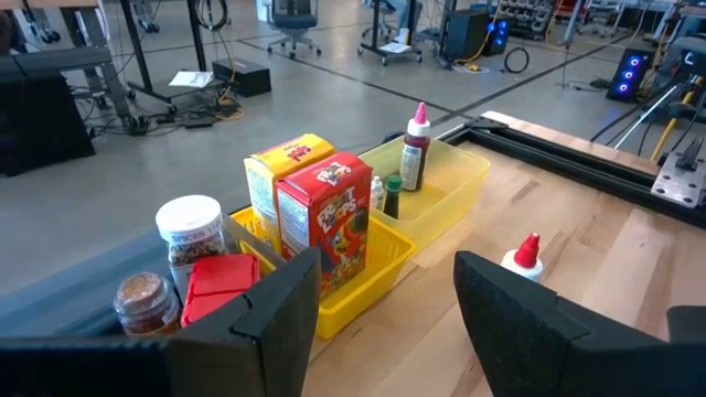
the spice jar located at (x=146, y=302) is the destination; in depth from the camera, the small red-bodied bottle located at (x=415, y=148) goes closer
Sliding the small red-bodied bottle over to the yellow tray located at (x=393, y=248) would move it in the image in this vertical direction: down.
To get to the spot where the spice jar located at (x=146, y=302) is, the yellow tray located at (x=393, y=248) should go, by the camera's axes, 185 millimetres left, 28 millimetres down and 85 millimetres back.
